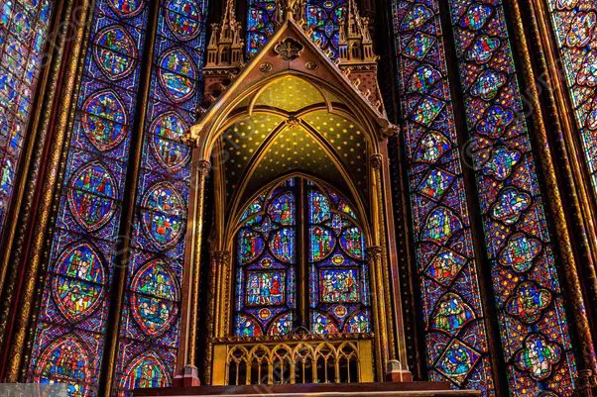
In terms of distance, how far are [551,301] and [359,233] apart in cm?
322

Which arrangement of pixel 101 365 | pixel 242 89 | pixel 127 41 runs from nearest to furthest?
pixel 242 89, pixel 101 365, pixel 127 41

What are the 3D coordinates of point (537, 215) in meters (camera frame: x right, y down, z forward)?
(3.12, 0.22, 11.07)

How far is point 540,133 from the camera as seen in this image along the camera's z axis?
1084 centimetres

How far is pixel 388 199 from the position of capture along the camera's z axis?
8.75m

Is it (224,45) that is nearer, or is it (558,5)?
(224,45)

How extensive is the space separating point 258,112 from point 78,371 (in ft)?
14.0

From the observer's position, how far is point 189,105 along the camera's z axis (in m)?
13.8

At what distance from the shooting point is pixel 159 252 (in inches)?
484

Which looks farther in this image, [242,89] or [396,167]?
[396,167]

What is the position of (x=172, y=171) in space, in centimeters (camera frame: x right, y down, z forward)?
(-196, -41, 1303)

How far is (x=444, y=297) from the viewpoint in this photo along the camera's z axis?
452 inches

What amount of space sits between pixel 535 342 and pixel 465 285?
4.41 ft

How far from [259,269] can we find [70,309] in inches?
108

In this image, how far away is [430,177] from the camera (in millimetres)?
12583

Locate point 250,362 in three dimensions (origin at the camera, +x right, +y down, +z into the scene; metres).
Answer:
(-0.44, 1.51, 7.71)

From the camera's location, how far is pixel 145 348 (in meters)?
11.4

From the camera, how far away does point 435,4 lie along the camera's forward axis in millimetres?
14126

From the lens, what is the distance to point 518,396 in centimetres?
1020

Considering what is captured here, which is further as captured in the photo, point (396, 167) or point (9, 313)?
point (396, 167)

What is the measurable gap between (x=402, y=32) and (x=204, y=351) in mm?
6495

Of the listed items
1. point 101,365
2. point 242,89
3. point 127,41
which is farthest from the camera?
point 127,41

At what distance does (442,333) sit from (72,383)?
193 inches
